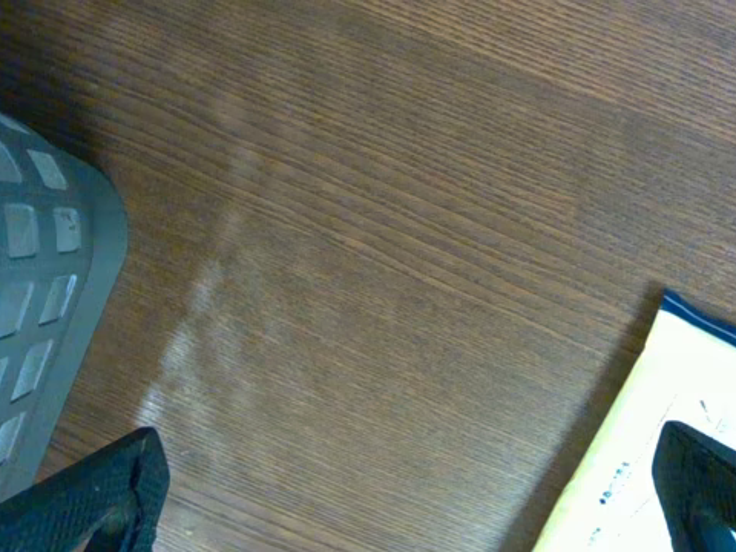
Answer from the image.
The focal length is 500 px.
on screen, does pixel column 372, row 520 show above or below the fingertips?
below
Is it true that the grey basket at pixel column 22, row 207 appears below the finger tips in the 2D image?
no
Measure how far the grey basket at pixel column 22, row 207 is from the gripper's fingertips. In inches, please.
approx. 6.7 inches
